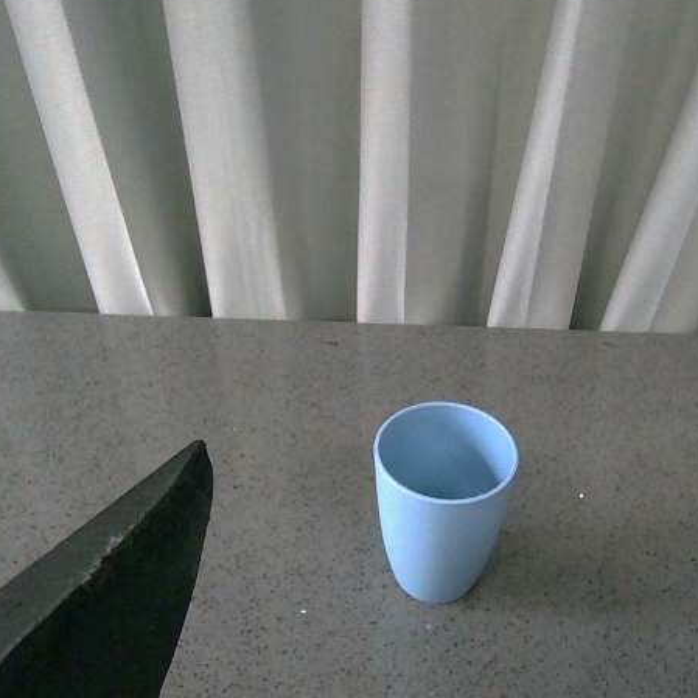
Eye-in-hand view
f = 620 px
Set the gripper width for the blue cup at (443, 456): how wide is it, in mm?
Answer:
roughly 68 mm
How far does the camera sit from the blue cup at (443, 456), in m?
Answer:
I'd say 0.390 m.
